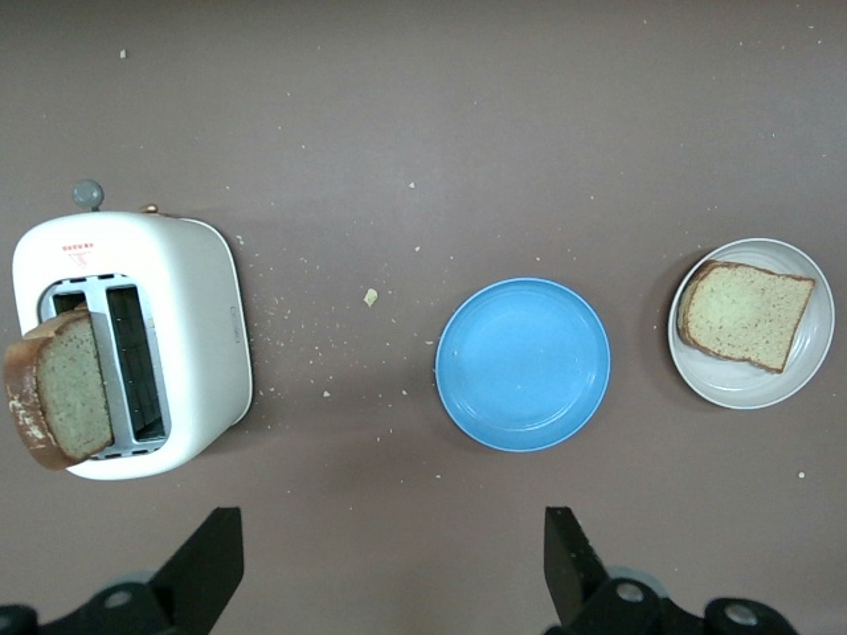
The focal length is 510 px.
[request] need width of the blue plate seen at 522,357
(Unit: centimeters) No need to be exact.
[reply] That'd be about 20 centimetres.
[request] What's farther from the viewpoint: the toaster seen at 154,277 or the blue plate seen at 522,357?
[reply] My answer is the blue plate.
